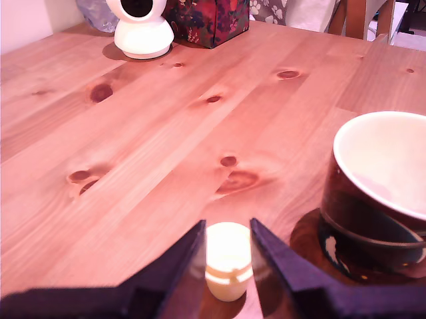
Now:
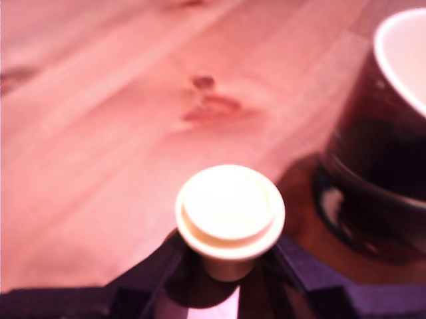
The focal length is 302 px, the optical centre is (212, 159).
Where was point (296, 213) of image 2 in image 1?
[308, 256]
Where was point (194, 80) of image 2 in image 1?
[221, 161]
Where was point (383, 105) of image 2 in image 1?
[343, 183]
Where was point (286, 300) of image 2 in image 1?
on the gripper
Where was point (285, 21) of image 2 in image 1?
[285, 105]
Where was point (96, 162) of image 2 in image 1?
[160, 229]
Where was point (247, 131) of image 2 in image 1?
[265, 196]
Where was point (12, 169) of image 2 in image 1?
[105, 239]
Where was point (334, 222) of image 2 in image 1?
[335, 260]
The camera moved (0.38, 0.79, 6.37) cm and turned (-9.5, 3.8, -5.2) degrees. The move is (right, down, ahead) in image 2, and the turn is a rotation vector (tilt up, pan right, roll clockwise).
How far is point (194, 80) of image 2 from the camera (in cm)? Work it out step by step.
Match in image 1: (221, 161)
Lens distortion: small
Corrected for the turn = (221, 161) rotated by (9.5, -3.8, 5.2) degrees = (203, 110)
Parallax in y = 110 - 80 = 30 px
Pixels from centre = 110 - 159 = -49 px
Depth = (focal length × move down - pixels from centre × move ahead) / parallax = (302 × 0.79 - (-49) × 6.37) / 30 = (238.58 - (-312.13)) / 30 = 550.71 / 30 = 18.4 cm
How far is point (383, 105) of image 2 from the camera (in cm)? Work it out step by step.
Match in image 1: (343, 183)
Lens distortion: small
Corrected for the turn = (343, 183) rotated by (9.5, -3.8, 5.2) degrees = (319, 143)
Parallax in x = 319 - 383 = -64 px
Pixels from centre = 319 - 212 = 107 px
Depth = (focal length × move right - pixels from centre × move ahead) / parallax = (302 × 0.38 - 107 × 6.37) / (-64) = (114.76 - 681.59) / (-64) = -566.83 / (-64) = 8.9 cm
